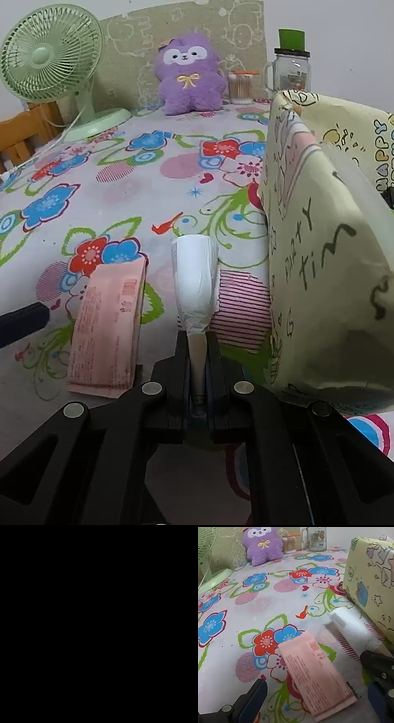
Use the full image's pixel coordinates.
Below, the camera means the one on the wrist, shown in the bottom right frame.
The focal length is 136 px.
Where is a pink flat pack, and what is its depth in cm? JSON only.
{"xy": [316, 677], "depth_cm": 12.4}
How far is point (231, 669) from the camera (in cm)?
13.6
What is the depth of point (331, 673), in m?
0.124
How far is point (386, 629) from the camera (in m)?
0.144
